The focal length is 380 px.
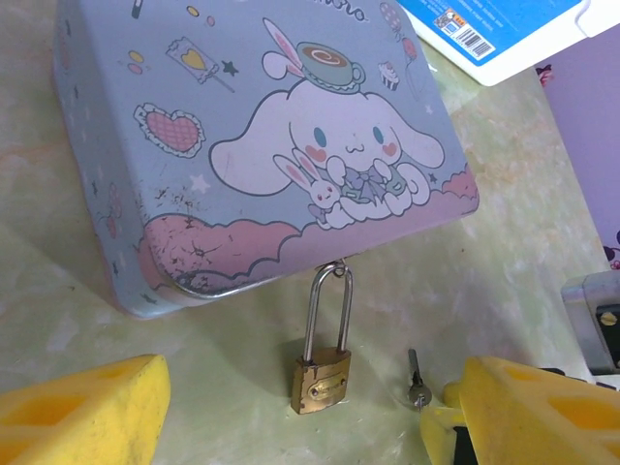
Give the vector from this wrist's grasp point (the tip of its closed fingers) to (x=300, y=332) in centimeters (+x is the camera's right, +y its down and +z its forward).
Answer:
(-0.6, 2.4, 10.7)

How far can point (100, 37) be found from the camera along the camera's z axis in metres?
0.10

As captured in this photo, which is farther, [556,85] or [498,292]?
[556,85]

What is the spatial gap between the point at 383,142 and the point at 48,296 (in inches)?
5.84

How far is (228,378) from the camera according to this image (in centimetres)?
17.3

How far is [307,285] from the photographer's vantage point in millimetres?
214

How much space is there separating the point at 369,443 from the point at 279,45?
202 millimetres

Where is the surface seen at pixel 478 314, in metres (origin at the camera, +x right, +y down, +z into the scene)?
(0.134, 0.065, 0.302)

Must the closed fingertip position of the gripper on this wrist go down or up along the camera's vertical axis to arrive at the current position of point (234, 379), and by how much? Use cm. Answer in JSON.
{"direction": "down", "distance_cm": 3.8}

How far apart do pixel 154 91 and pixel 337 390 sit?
154 millimetres

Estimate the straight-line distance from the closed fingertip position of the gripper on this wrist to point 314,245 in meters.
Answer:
0.04

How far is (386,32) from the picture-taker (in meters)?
0.20

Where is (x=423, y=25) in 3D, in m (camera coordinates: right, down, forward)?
(0.109, -0.197, 0.360)

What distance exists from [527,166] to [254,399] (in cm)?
42.4

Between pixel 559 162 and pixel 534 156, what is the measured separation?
8.0cm

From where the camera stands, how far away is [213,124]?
0.12 meters

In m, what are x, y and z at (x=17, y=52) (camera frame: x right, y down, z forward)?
(-0.125, -0.077, 0.162)

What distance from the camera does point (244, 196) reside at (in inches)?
4.64

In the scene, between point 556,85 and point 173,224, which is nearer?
point 173,224

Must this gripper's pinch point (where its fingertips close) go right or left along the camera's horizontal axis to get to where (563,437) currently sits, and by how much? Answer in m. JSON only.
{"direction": "right", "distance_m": 0.038}

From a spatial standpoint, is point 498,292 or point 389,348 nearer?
point 389,348

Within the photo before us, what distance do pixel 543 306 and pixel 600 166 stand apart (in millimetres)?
344

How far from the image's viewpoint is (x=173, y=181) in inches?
4.15

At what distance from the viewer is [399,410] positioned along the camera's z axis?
0.741ft

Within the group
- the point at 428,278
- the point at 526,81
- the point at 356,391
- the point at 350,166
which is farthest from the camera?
the point at 526,81

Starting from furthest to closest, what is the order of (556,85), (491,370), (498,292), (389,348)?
(556,85) → (498,292) → (389,348) → (491,370)

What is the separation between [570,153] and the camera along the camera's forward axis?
0.60 meters
